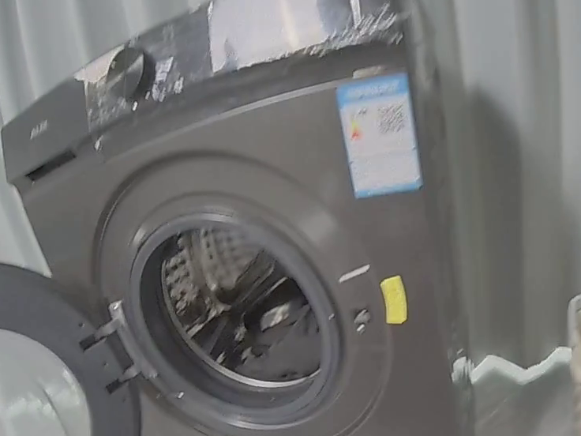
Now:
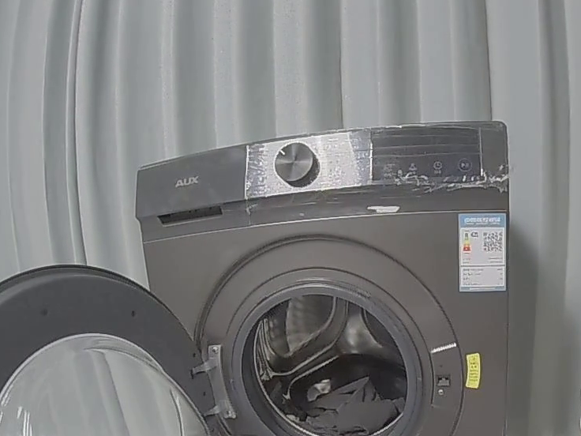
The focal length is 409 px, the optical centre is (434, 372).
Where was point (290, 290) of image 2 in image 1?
[166, 227]
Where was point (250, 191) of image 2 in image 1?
[93, 122]
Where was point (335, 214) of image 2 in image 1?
[188, 124]
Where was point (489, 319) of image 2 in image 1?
[402, 229]
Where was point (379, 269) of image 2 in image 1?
[253, 183]
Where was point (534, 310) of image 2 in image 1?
[520, 199]
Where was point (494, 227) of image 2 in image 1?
[391, 98]
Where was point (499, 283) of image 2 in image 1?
[409, 178]
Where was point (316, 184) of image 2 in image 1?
[156, 91]
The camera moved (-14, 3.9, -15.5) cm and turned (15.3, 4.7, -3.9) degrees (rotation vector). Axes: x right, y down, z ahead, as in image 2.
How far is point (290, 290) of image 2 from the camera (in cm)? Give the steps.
In image 1: (166, 227)
Lens distortion: too large to triangulate
Depth ≈ 59.1 cm
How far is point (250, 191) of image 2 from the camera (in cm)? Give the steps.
In image 1: (93, 122)
Lens distortion: too large to triangulate
Depth ≈ 53.2 cm
